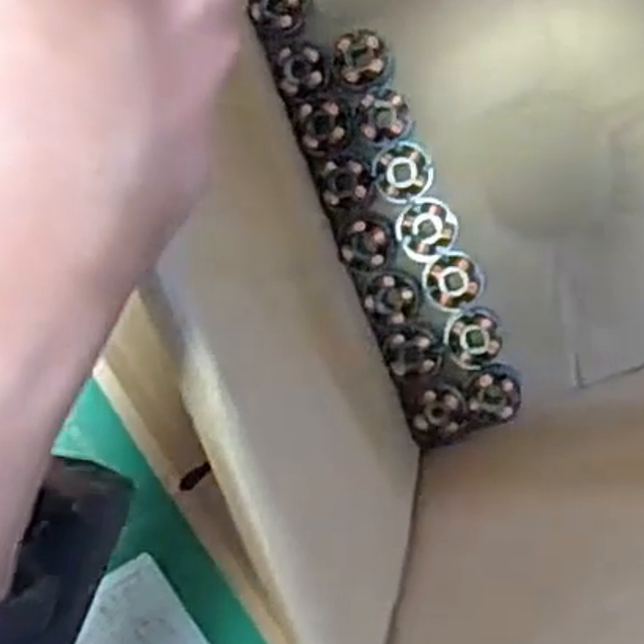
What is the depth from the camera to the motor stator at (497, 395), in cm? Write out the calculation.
Edge pixels: (493, 364), (493, 424)
Real span across the view ≈ 3.0 cm
Span in the image = 424 - 364 = 60 px
Focal length ≈ 970 px
Distance = focal length · real span / span in the image = 970 · 3.0 / 60 = 48.5 cm
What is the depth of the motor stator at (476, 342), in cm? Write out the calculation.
Edge pixels: (473, 307), (473, 369)
Real span across the view ≈ 3.1 cm
Span in the image = 369 - 307 = 62 px
Distance = focal length · real span / span in the image = 970 · 3.1 / 62 = 48.5 cm
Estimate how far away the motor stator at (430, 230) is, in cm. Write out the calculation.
Edge pixels: (426, 196), (426, 264)
Real span across the view ≈ 3.5 cm
Span in the image = 264 - 196 = 68 px
Distance = focal length · real span / span in the image = 970 · 3.5 / 68 = 49.9 cm
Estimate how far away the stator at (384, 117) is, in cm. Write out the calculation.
Edge pixels: (374, 91), (390, 145)
Real span across the view ≈ 2.9 cm
Span in the image = √((390 - 374)² + (145 - 91)²) = 56 px
Distance = focal length · real span / span in the image = 970 · 2.9 / 56 = 50.2 cm
